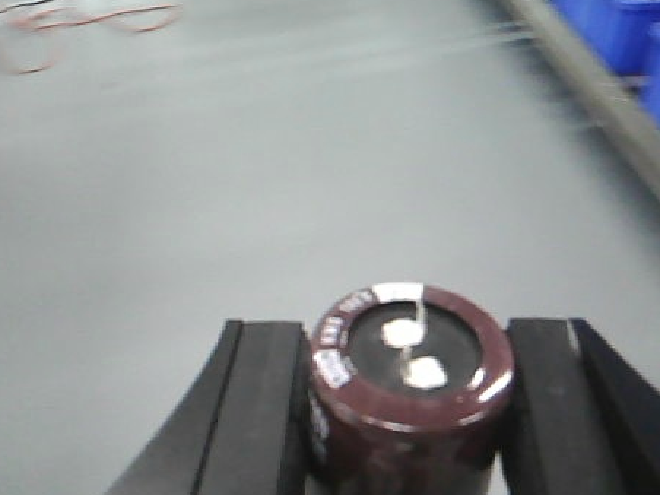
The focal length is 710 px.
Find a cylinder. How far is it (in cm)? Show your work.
Location: (412, 367)
Edge pixels: (311, 415), (497, 419)
Span in pixels = √((497 - 311)² + (419 - 415)²) = 186 px
Real span ≈ 2.9 cm
Distance from the camera = focal length × real span / span in pixels = 710 × 2.9 / 186 = 11.1 cm
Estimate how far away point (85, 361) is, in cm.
139.4
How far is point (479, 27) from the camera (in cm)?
234.6
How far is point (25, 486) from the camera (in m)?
1.20
